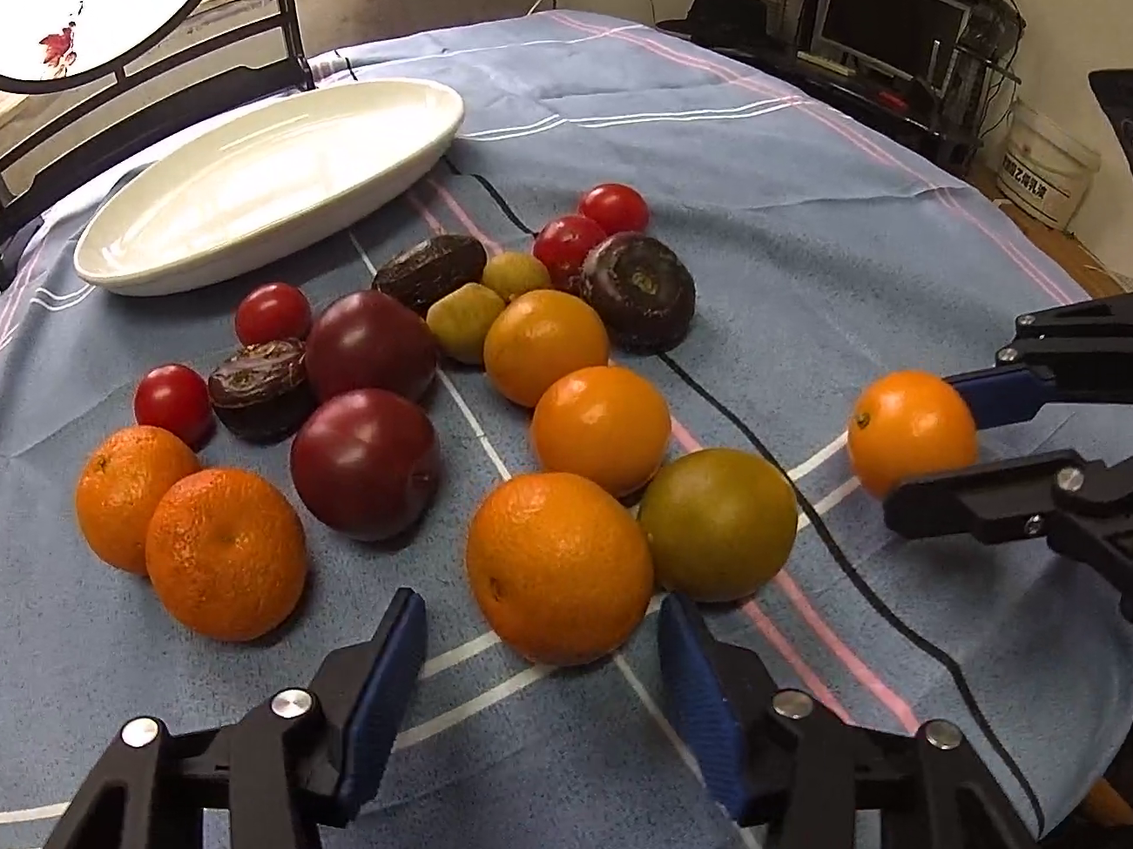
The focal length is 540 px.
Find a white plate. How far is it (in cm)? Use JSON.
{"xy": [266, 185], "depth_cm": 27.2}
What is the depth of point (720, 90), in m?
0.374
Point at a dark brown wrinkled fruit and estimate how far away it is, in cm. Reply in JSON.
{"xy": [633, 279], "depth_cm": 17.3}
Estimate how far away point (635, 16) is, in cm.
98.6
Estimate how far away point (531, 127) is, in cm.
31.1
